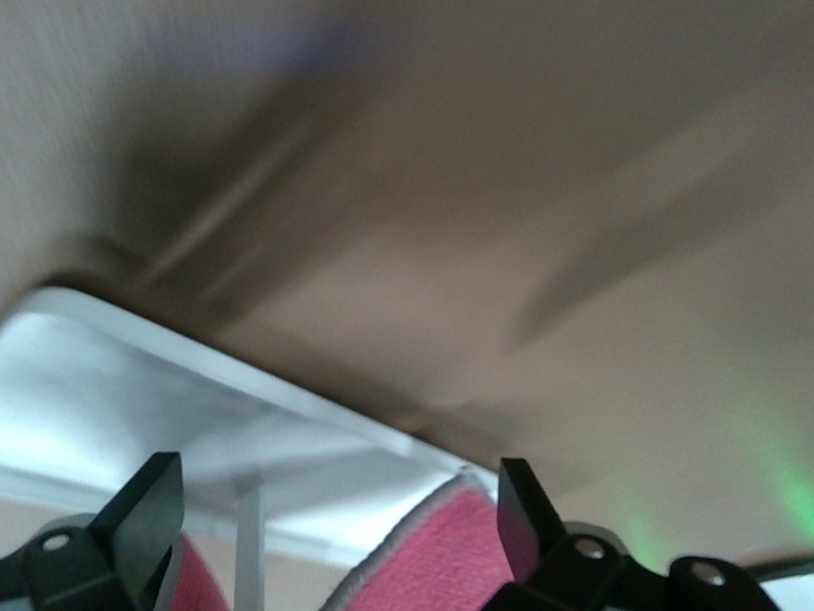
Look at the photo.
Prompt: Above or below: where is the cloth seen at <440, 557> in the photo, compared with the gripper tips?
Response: below

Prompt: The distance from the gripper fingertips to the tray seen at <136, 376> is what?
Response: 7.1 cm

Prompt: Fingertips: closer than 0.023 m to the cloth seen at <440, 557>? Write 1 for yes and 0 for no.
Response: 0

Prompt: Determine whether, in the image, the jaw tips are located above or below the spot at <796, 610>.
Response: above

